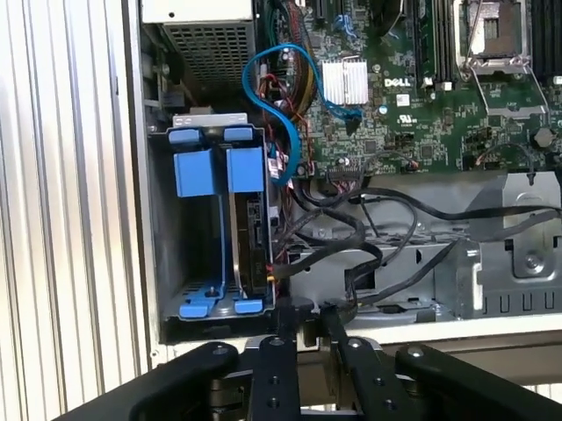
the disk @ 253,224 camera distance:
0.216 m
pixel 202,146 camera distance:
0.211 m
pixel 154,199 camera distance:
0.214 m
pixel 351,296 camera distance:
0.265 m
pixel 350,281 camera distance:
0.271 m
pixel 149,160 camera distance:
0.205 m
